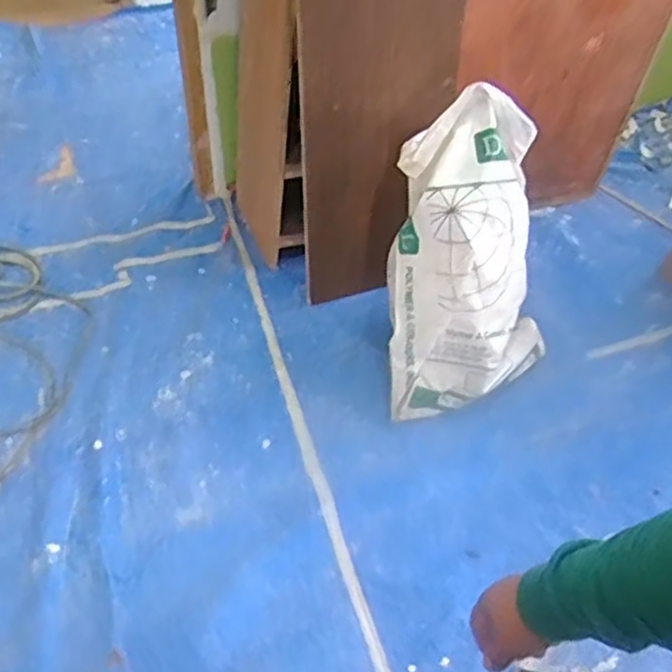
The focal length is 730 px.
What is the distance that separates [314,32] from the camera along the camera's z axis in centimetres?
153.1

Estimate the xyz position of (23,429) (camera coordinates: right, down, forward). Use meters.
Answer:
(-0.729, 0.219, 1.698)

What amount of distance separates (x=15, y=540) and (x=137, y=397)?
41.3 centimetres

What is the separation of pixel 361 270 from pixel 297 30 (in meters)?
0.626

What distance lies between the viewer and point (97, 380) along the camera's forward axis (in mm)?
1788

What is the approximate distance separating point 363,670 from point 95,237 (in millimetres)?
1371

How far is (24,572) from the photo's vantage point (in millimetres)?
1474

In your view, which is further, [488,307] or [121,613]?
[488,307]

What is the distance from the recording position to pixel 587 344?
192.4cm

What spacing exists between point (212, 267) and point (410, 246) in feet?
2.212

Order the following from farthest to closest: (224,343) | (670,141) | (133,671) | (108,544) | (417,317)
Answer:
(670,141) → (224,343) → (417,317) → (108,544) → (133,671)

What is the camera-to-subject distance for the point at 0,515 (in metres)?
1.563

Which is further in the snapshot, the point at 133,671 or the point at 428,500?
the point at 428,500

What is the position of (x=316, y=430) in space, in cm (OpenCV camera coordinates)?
(-4.6, 22.3, 171.7)

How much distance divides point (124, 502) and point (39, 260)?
32.85 inches

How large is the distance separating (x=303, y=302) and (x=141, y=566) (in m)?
0.807

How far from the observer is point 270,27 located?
1633 millimetres

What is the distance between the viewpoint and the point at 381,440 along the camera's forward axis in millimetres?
1720

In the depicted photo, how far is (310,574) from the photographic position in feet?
4.882

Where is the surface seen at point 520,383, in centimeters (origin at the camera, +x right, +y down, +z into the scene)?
(45.4, 11.8, 179.5)

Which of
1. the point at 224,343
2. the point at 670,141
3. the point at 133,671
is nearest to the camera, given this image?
the point at 133,671

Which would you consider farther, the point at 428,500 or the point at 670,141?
the point at 670,141

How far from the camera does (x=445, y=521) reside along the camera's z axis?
158.1 centimetres
